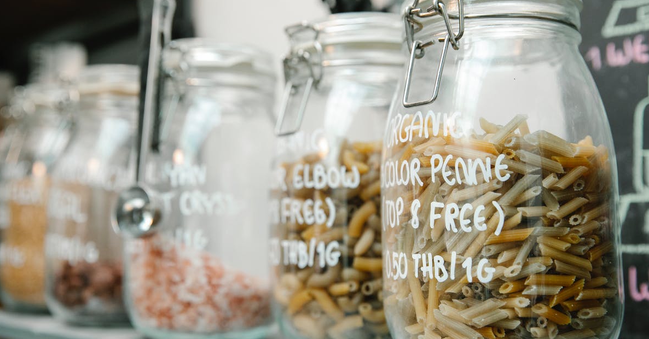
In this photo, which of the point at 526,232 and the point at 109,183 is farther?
the point at 109,183

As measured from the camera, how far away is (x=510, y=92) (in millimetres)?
405

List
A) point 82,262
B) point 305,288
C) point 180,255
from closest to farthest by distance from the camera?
point 305,288, point 180,255, point 82,262

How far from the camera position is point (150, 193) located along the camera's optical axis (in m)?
0.65

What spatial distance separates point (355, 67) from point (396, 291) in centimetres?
21

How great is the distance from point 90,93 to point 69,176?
10 centimetres

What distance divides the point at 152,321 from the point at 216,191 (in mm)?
136

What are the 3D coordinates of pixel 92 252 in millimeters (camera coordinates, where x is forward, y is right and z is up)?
(761, -264, -94)

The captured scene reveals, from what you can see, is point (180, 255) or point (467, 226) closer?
point (467, 226)

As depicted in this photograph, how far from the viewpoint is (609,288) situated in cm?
40

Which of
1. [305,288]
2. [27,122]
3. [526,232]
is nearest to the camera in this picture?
[526,232]

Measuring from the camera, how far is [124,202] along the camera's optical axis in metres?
0.65

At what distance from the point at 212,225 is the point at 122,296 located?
19 centimetres

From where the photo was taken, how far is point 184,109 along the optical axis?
69 cm

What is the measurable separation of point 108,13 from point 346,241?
84 cm

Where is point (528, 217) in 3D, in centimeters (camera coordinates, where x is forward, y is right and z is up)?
(37, 11, -3)

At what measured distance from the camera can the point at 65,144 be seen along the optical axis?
0.85m

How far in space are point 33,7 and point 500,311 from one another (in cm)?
112

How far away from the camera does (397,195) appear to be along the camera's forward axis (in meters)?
0.44

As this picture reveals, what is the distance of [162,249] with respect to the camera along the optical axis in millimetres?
644

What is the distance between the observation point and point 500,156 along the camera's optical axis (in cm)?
38

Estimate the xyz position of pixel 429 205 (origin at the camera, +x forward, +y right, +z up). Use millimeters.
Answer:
(404, 64, -22)

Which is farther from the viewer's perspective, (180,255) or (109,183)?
(109,183)
